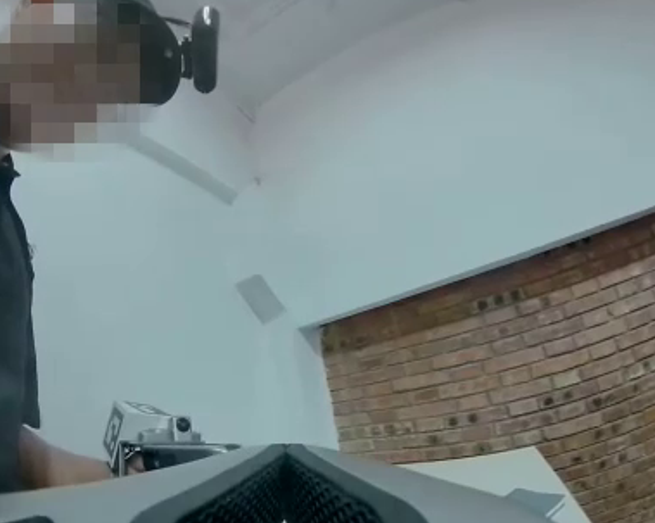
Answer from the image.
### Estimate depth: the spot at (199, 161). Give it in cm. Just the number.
120.6

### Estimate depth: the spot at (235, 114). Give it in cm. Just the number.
175.3

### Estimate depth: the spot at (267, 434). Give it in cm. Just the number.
87.6

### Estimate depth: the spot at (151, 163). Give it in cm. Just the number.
98.6

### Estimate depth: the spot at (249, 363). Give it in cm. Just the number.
98.0

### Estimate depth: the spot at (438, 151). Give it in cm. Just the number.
110.4

